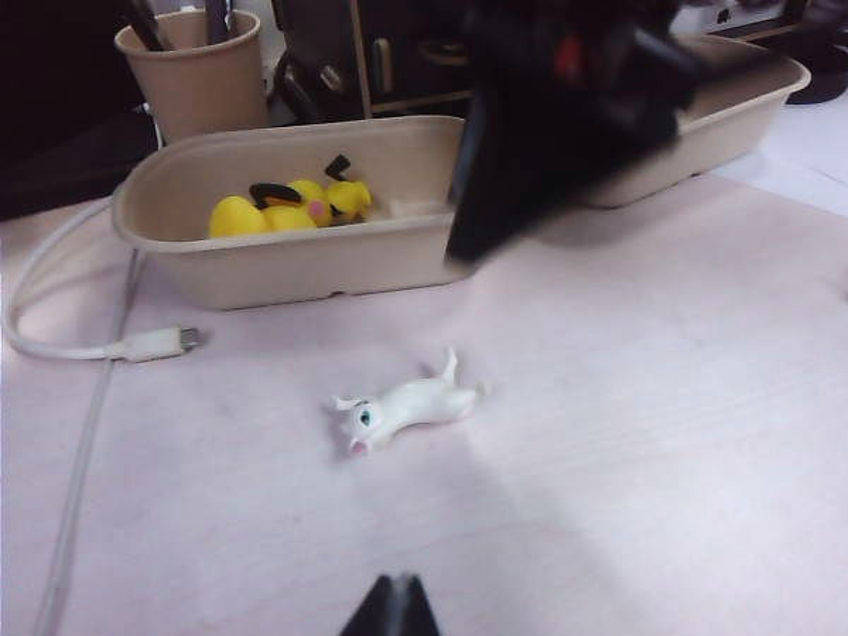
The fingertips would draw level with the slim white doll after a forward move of 15.0 cm.
